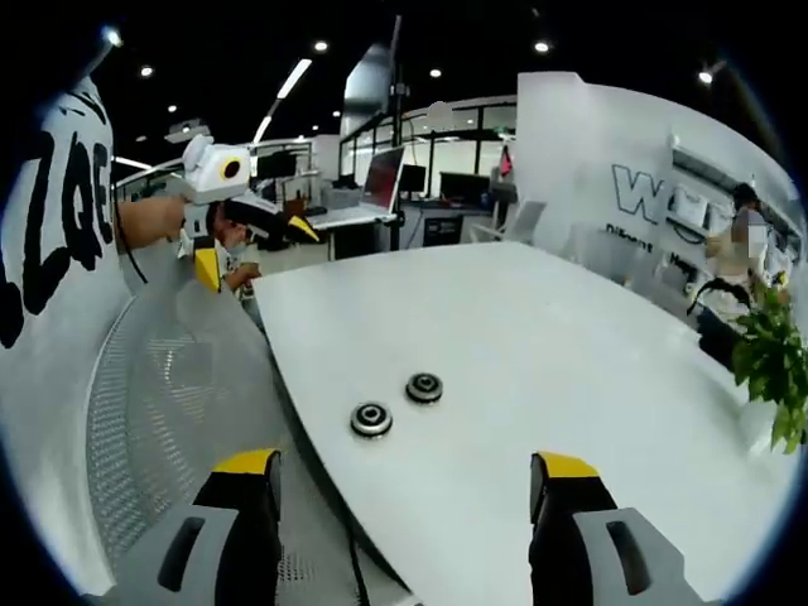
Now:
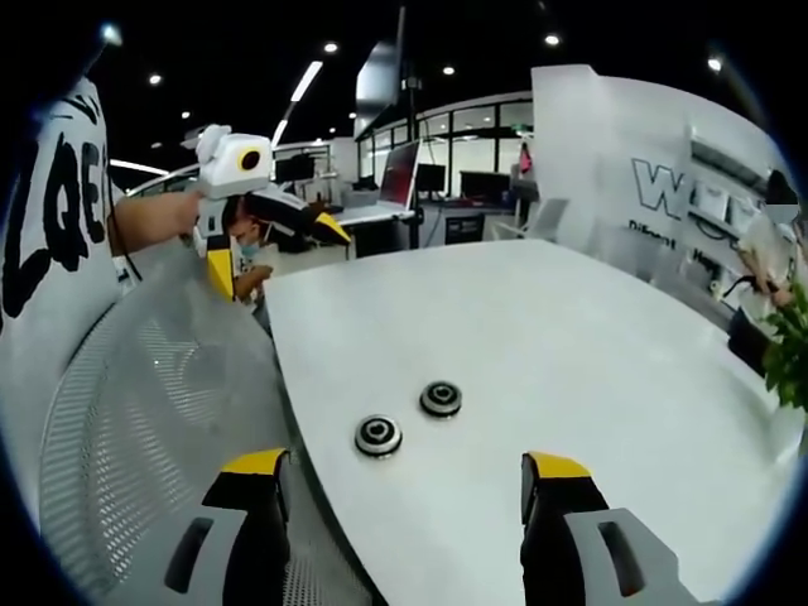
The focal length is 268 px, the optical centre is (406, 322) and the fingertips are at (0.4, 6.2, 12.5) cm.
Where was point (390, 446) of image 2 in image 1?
[382, 428]
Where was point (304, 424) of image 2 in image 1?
[303, 410]
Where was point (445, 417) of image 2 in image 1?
[428, 403]
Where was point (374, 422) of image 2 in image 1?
[368, 407]
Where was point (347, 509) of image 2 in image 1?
[346, 482]
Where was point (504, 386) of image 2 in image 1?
[481, 379]
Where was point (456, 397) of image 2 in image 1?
[437, 386]
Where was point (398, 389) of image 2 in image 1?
[385, 379]
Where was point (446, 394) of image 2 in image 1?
[428, 383]
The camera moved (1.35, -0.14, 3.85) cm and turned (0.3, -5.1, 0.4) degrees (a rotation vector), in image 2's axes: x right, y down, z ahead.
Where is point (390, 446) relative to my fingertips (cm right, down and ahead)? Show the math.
Same point in image 1: (382, 428)
Lens distortion: too large to triangulate
Estimated depth ≈ 21.4 cm
Right of the camera ≈ -1.4 cm
Down from the camera ≈ 10.7 cm
Offset = (right, down, depth) − fingertips = (-1.4, 10.7, 21.4) − (0.4, 6.2, 12.5) = (-1.8, 4.5, 8.9) cm
If I closed now, would that point be between the fingertips? no
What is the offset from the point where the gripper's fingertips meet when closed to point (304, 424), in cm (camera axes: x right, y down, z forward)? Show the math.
Same point in image 1: (303, 410)
Lens distortion: small
Corrected for the turn = (303, 410) rotated by (-0.3, 5.1, -0.4) degrees = (330, 410)
Parallax in x = 330 − 304 = 26 px
Pixels from centre = 330 − 406 = -76 px
Depth = (focal length × move right − pixels from centre × move ahead) ÷ parallax = (268 × 1.35 − (-76) × 3.85) ÷ 26 = (361.8 − (-292.6)) ÷ 26 = 654.4 ÷ 26 = 25.2 cm
Right of the camera ≈ -10.7 cm
Down from the camera ≈ 10.7 cm
Offset = (right, down, depth) − fingertips = (-10.7, 10.7, 25.2) − (0.4, 6.2, 12.5) = (-11.1, 4.5, 12.7) cm
If I closed now, would that point be between the fingertips? no
